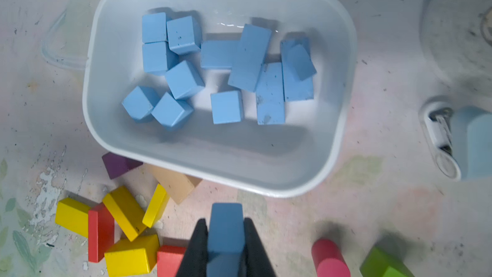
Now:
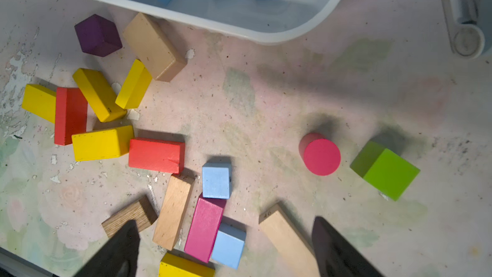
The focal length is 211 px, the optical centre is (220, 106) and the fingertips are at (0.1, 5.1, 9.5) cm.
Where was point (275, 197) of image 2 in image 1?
out of view
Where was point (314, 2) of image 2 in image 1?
[312, 129]
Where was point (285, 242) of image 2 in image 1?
out of view
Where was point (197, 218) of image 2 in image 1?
out of view
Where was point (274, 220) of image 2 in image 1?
out of view
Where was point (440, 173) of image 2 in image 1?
[441, 274]
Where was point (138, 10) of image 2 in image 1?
[163, 166]
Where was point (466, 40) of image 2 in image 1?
[446, 165]
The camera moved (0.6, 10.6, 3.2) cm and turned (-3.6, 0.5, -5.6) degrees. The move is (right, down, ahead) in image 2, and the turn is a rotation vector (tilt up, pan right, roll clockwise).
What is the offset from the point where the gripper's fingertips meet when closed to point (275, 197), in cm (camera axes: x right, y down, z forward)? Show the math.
In image 1: out of view, so can't triangulate
Depth ≈ 21.7 cm
Right of the camera ≈ 5.7 cm
Down from the camera ≈ 8.8 cm
From the fingertips = (right, down, depth) - fingertips = (5.7, 8.8, 21.7) - (0.1, 5.1, 9.5) = (5.6, 3.7, 12.2) cm
Between the fingers? no
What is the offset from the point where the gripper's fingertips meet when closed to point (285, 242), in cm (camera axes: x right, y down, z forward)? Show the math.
In image 1: out of view, so can't triangulate
Depth ≈ 20.2 cm
Right of the camera ≈ 6.2 cm
Down from the camera ≈ 12.2 cm
From the fingertips = (right, down, depth) - fingertips = (6.2, 12.2, 20.2) - (0.1, 5.1, 9.5) = (6.1, 7.1, 10.7) cm
Between the fingers? no
